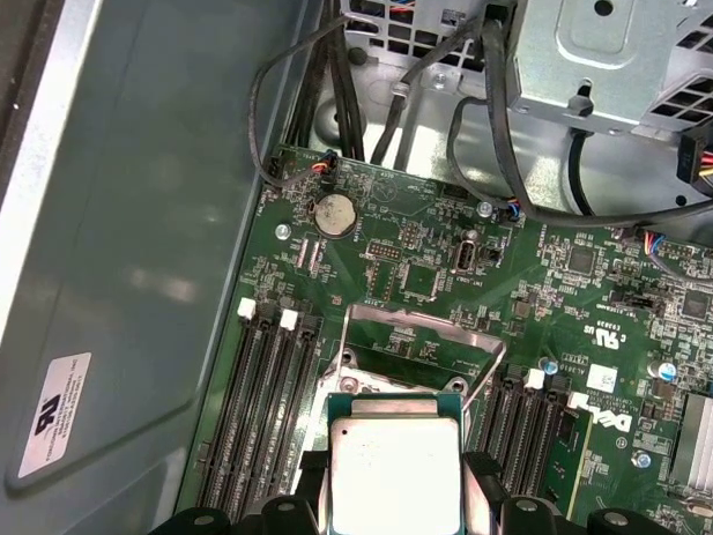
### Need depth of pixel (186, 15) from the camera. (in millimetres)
It's roughly 131 mm from the lens.

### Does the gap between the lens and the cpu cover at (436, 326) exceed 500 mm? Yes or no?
No.

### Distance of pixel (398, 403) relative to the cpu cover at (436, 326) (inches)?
That's roughly 3 in.

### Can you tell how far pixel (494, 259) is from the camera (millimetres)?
Looks like 223 mm.

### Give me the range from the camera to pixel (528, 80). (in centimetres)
15 cm.

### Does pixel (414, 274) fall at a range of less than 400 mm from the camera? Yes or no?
Yes.

